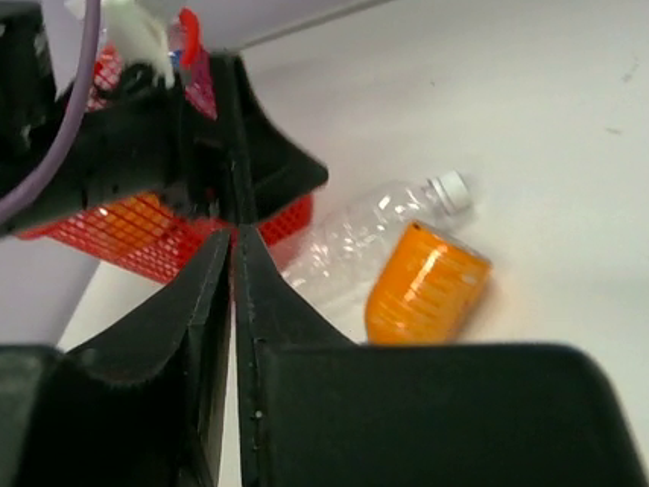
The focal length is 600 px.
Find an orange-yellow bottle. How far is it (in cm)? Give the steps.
Position in the image: (429, 286)
Endpoints: (380, 274), (464, 318)
Apparent size = √((464 − 380)² + (318 − 274)²) = 95 px
True size ≈ 6.1 cm
Distance = focal length × true size / apparent size = 600 × 6.1 / 95 = 38.5 cm
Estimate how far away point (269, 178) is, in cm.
36.2
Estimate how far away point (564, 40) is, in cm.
51.6
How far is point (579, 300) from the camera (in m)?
0.380
